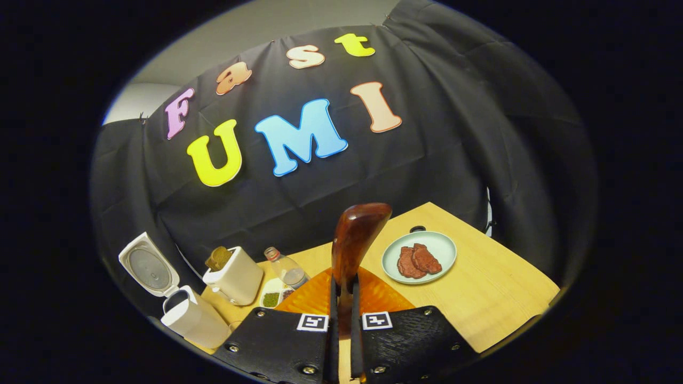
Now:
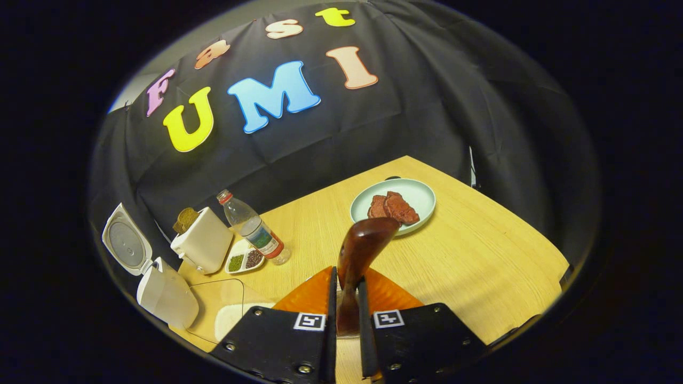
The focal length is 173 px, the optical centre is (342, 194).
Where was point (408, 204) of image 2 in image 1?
[433, 255]
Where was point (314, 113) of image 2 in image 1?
[341, 157]
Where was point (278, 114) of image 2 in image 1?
[307, 158]
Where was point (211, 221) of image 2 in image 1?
[244, 260]
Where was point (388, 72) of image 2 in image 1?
[411, 112]
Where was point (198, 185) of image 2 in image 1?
[226, 221]
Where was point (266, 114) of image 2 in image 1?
[295, 158]
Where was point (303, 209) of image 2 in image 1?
hidden
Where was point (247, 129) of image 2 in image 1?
[277, 172]
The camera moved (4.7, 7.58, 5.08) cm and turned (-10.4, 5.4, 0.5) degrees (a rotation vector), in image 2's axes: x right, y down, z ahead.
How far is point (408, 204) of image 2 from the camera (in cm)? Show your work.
In image 1: (433, 255)
Lens distortion: too large to triangulate
Depth: about 35.8 cm
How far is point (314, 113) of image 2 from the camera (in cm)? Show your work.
In image 1: (341, 157)
Lens distortion: too large to triangulate
Depth: about 61.4 cm
